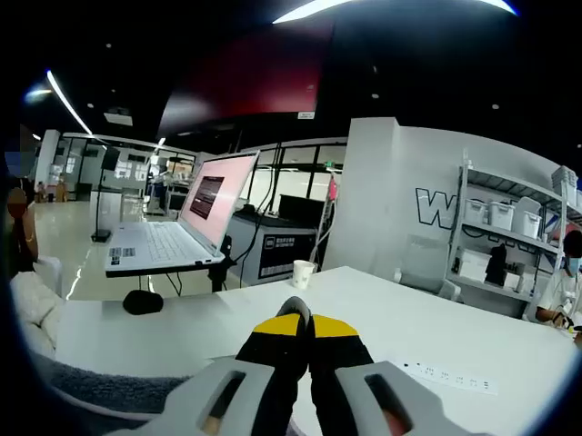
Am I right that the open laptop at x=182, y=232 is closer to the camera than the surface at x=331, y=275, or not? Write 1 for yes and 0 for no. 1
what depth is the paper cup at x=303, y=273 at 618 millimeters
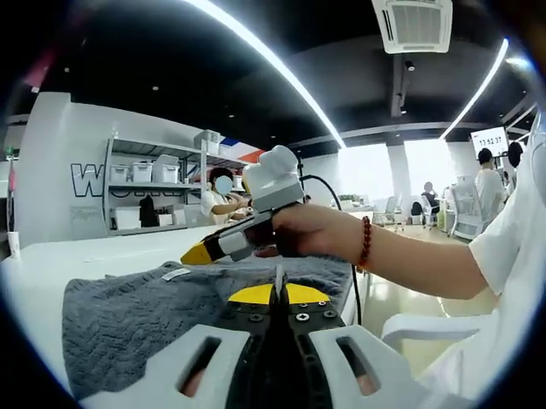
Am I right that the surface at x=370, y=140 is closer to the camera than the surface at x=393, y=114, or not? Write 1 for yes and 0 for no. 0
what depth is the surface at x=386, y=79 at 2308 millimeters
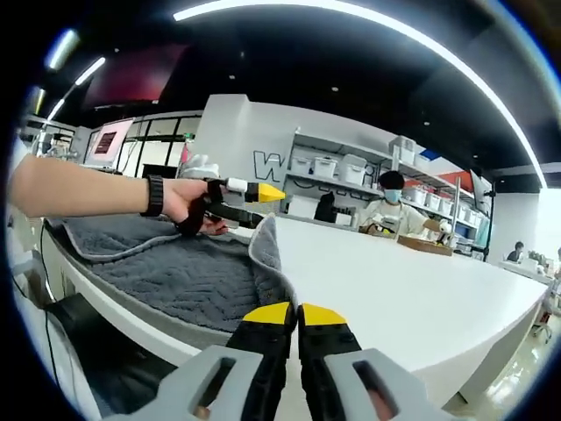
Am I right that the surface at x=305, y=256 is closer to the camera than the surface at x=374, y=120, or not? Write 1 for yes and 0 for no. 1
what depth is the surface at x=251, y=117 at 2793 millimeters
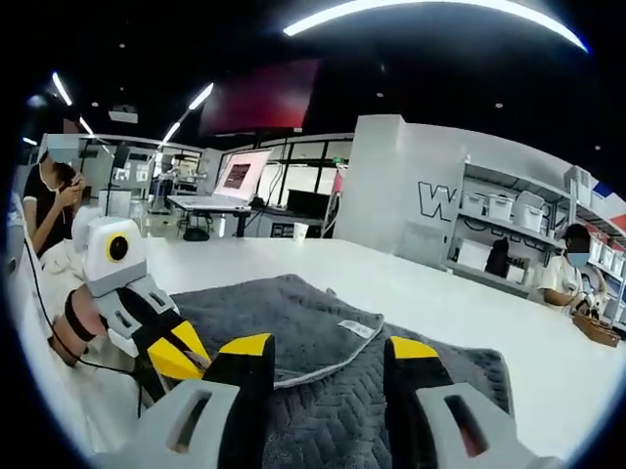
Am I right that the small white label at x=355, y=329 is closer to the camera than the surface at x=413, y=149, or not? Write 1 for yes and 0 for no. 1
what depth is the surface at x=207, y=317 at 235 millimeters
